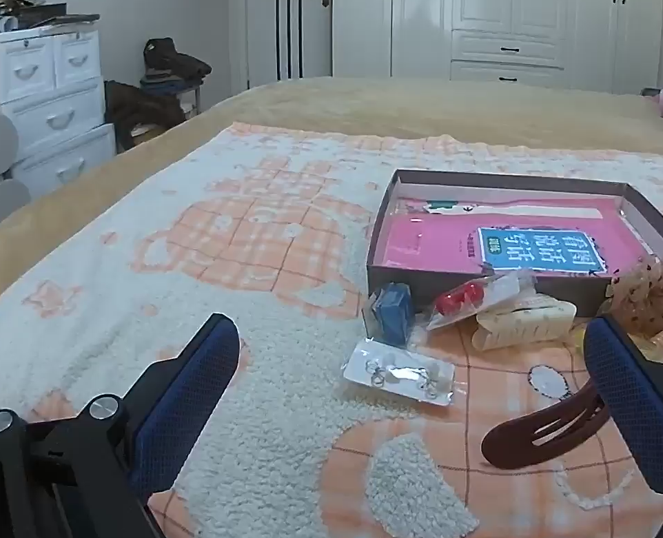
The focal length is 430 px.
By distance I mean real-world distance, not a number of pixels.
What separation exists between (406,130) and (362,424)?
2.286ft

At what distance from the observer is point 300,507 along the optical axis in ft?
0.633

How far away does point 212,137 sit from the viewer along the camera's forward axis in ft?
2.710

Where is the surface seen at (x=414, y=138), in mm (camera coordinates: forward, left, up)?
(764, -154, 247)

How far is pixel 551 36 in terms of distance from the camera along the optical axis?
2222 millimetres

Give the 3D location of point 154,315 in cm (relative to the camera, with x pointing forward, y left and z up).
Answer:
(32.5, 14.6, -4.2)

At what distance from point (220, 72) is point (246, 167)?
2971 mm

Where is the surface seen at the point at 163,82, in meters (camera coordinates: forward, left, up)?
(2.109, 0.993, 0.997)

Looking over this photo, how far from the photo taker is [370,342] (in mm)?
276

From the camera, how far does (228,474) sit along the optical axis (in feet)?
0.685

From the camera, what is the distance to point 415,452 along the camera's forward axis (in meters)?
0.212

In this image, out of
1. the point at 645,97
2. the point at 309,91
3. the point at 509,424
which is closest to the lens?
the point at 509,424

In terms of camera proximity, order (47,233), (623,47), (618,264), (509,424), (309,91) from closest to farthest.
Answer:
(509,424)
(618,264)
(47,233)
(309,91)
(623,47)

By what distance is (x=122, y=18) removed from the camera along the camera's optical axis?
1.840 metres

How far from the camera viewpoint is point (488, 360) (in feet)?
0.876

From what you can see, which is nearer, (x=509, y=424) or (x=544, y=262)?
(x=509, y=424)

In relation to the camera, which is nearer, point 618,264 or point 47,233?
point 618,264

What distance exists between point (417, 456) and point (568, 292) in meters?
0.176

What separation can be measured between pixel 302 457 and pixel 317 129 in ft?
2.455

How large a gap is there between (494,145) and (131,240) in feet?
2.100

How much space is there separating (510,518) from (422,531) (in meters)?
0.044

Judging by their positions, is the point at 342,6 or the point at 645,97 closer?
the point at 645,97

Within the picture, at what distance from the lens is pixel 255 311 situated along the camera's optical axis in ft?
1.086
